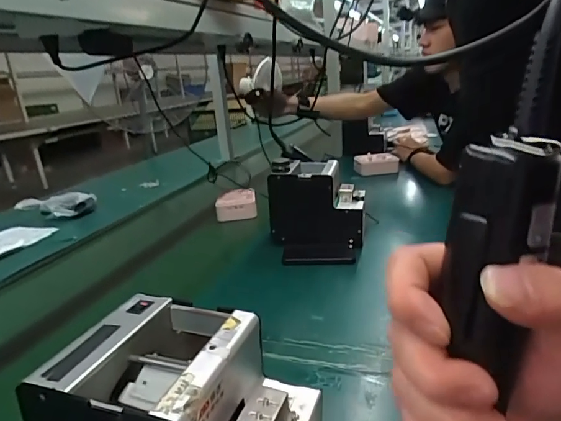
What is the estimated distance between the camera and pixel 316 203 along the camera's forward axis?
82.7 centimetres

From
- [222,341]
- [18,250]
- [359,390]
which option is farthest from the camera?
[18,250]

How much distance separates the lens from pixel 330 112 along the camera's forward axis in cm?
137.9

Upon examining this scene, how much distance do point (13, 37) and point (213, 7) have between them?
1.049 feet

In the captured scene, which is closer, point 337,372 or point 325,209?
point 337,372

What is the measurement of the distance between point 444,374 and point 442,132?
48.45 inches

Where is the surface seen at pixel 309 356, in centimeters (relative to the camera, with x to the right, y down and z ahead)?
(3.7, 18.1, 54.4)

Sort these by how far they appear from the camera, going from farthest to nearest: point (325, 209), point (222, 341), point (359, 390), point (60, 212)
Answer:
point (60, 212) > point (325, 209) > point (359, 390) > point (222, 341)

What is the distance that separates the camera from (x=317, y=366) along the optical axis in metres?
0.525

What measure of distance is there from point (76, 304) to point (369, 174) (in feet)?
2.927

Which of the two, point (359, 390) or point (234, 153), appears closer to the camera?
point (359, 390)

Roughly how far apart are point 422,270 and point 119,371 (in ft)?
0.861

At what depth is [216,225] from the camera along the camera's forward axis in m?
1.044

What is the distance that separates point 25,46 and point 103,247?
1.696 ft

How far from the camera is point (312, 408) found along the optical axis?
356 mm

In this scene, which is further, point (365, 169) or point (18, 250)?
point (365, 169)

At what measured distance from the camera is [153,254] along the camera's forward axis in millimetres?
886

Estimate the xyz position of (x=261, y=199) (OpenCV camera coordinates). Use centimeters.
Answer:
(-4.5, -2.8, 108.1)

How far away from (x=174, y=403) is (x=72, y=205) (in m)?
1.025

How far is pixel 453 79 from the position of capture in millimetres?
1229

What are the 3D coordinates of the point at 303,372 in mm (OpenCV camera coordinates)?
(27, 191, 515)

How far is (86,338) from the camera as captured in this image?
346 mm

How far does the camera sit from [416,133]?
1934mm
